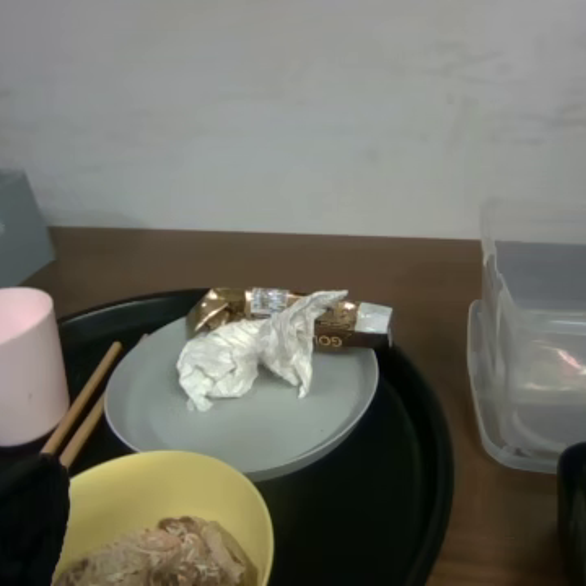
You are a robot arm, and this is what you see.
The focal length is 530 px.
**What planar move lines the claw up with the bowl at (147, 487), no forward motion? I need it in inches. A rough figure will do. Reply in plain English.**
Approximately 3 inches left and 5 inches down.

**Can you see if the plate at (266, 432) is left of the fingertips? (yes/no)**
Yes.

**Is the gap between the fingertips and the pink cup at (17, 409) smaller than 5.3 inches? (yes/no)**
No.

**How much further along its pointing direction must the tool tip go to reach the level of the bowl at (147, 487)? I need it in inches. A rough figure will do. Reply in plain English.**
It's 5 inches.

